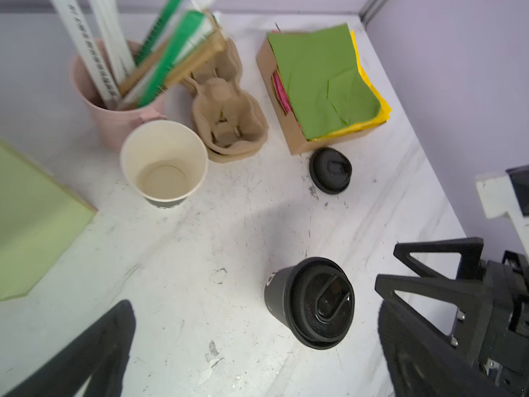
If I want to set a napkin beside the cup on the side away from the black lid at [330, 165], which side of the cup is that in the image, left or right?
=> left
Would it be wrong to deny that the cup is to the left of the black lid, from the camera's perspective?
=> yes
